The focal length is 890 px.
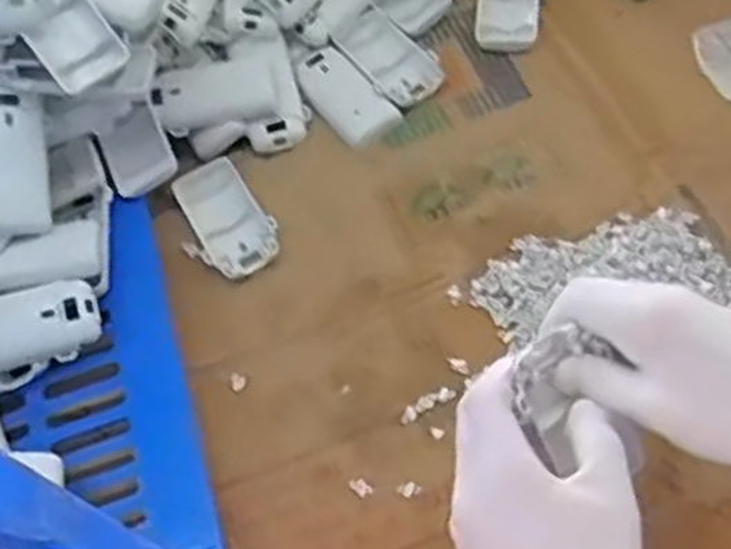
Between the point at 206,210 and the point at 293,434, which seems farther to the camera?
the point at 206,210

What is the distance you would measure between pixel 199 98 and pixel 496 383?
0.325 meters

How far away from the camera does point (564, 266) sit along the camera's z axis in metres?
0.560

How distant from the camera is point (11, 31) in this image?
1.726ft

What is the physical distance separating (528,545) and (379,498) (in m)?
0.152

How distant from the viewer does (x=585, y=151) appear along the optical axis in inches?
23.72

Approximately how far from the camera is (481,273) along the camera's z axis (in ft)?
1.880

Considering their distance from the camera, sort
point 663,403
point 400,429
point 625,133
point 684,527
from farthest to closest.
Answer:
point 625,133
point 400,429
point 684,527
point 663,403

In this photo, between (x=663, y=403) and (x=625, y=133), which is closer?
(x=663, y=403)

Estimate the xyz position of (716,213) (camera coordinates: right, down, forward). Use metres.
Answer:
(0.227, -0.039, 0.567)

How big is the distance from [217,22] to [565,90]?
0.834 ft

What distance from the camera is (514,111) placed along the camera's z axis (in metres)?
0.623

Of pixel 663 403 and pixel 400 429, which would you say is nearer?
pixel 663 403

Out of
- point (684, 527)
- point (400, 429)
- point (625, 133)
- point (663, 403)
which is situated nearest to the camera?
point (663, 403)

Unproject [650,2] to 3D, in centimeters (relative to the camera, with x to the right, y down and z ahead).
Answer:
(21.2, -20.2, 65.4)

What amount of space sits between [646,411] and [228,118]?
366mm

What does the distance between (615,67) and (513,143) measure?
0.330 feet

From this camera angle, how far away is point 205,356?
568mm

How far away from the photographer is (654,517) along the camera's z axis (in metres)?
0.492

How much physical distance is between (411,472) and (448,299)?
11.3 centimetres

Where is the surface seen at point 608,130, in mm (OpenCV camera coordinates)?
(168, -99, 608)

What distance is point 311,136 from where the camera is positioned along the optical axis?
634 mm

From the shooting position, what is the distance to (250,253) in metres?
0.601
